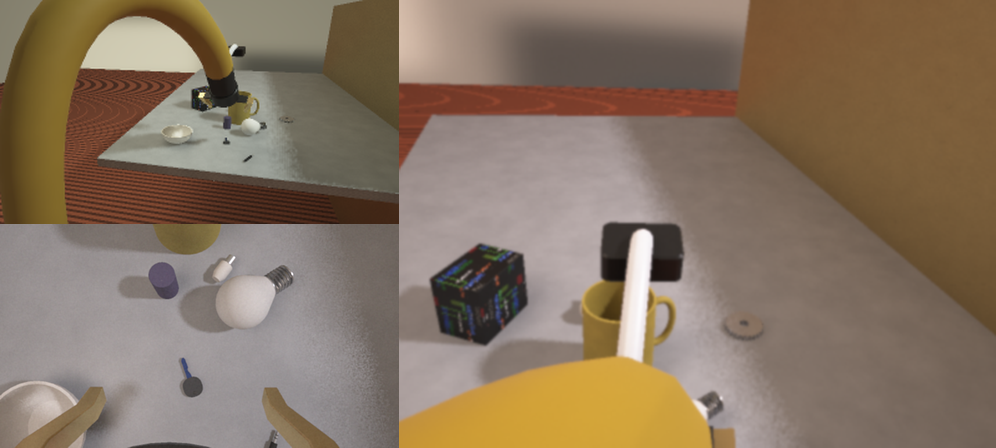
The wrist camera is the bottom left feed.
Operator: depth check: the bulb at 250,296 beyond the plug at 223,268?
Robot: No
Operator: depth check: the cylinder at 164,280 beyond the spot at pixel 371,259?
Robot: No
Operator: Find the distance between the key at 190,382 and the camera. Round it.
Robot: Relative to the camera, the key at 190,382 sits at a depth of 27 centimeters.
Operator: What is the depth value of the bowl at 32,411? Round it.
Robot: From where the picture was taken, the bowl at 32,411 is about 27 centimeters away.
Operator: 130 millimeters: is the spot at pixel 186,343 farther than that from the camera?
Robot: Yes
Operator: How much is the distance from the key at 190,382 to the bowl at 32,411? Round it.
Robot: Measured point to point, the key at 190,382 and the bowl at 32,411 are 19 centimeters apart.
